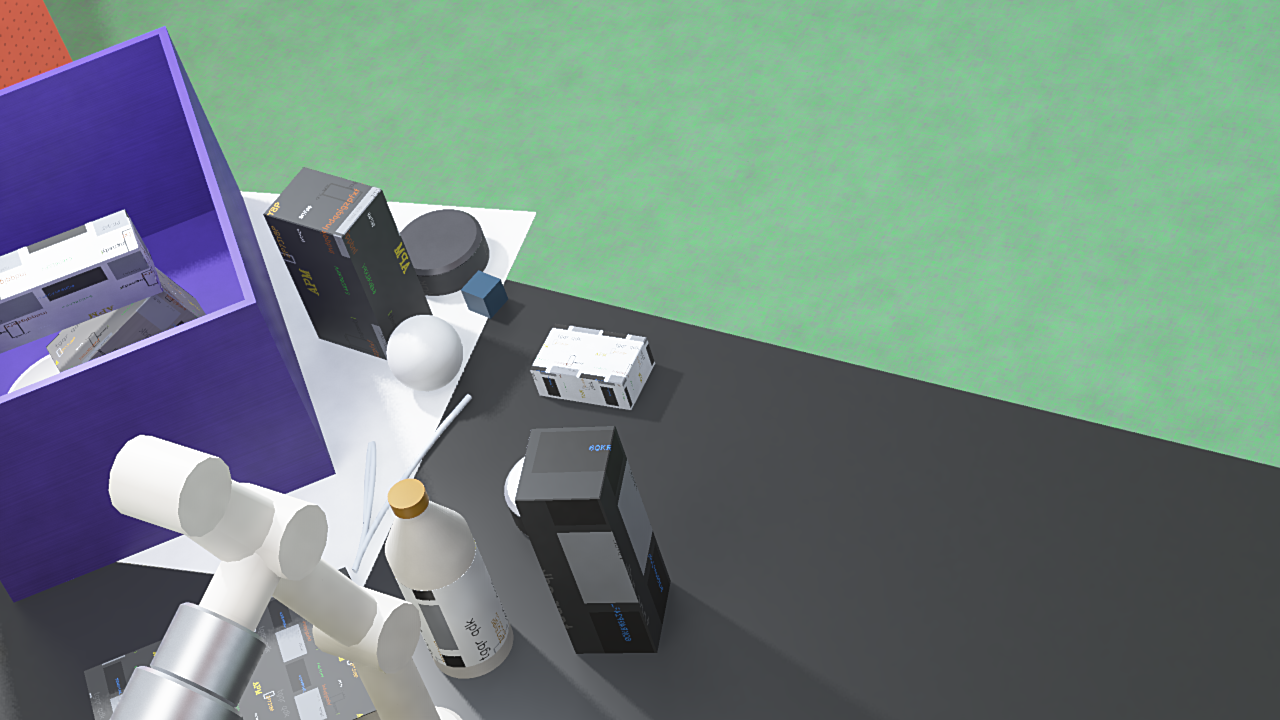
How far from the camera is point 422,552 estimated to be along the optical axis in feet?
7.731

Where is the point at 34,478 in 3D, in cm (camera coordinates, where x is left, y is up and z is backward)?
(50.8, -9.9, -254.5)

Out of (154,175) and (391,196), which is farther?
(391,196)

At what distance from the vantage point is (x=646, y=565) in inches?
94.86

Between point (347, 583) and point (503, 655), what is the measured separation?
0.279 meters

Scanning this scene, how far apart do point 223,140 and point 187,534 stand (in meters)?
2.387

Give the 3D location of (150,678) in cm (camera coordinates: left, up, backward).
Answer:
(33.3, -21.7, -206.2)

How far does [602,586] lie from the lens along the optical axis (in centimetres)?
237.5

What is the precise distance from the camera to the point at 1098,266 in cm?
377.9

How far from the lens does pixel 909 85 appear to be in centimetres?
408.5

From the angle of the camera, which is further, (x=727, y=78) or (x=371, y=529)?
(x=727, y=78)

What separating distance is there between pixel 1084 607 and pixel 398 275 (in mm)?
703

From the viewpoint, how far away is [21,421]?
2499 millimetres

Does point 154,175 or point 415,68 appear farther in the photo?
point 415,68

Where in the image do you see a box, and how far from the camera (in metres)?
[346, 260], 2.633 metres

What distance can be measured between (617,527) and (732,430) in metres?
0.268

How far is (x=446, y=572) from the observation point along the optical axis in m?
2.366

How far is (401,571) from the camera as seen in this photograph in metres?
2.369
